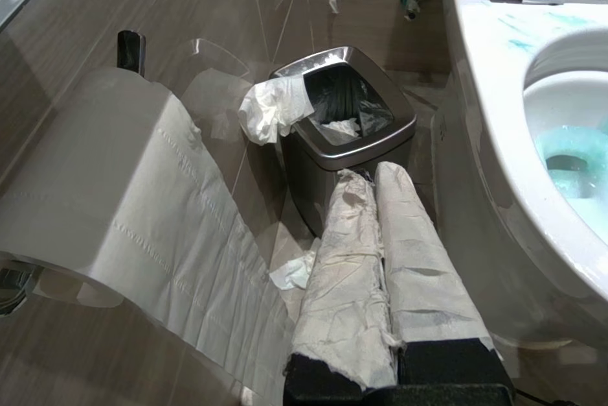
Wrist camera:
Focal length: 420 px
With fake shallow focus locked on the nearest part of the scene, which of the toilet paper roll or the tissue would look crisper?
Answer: the toilet paper roll
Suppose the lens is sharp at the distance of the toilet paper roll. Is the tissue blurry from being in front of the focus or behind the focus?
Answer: behind the focus
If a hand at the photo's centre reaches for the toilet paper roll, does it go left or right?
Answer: left
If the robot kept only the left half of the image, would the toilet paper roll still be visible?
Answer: yes
